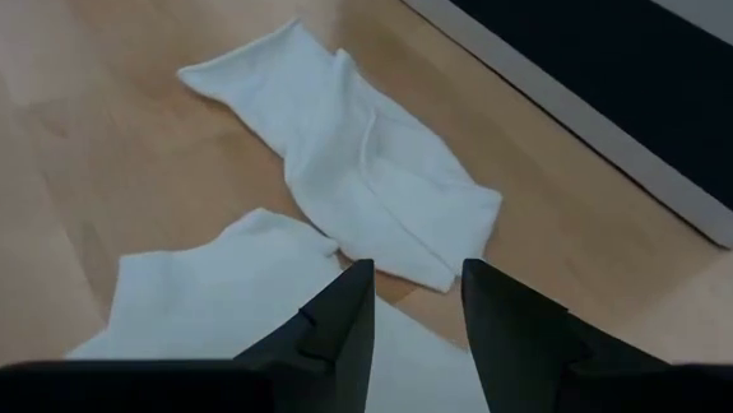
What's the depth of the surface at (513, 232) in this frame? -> 209 mm
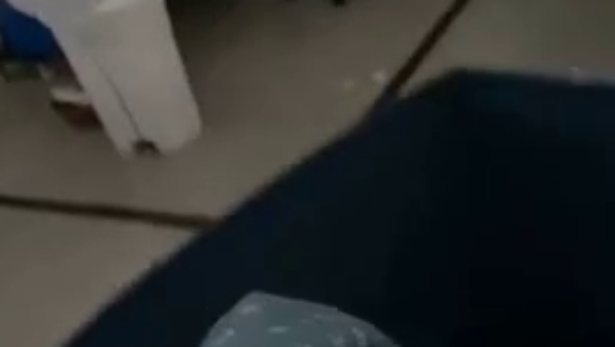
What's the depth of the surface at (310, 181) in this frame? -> 344 mm
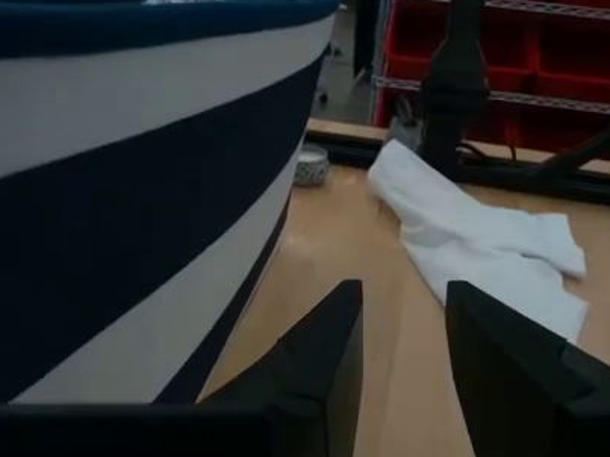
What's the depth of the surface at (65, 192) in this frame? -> 124 mm
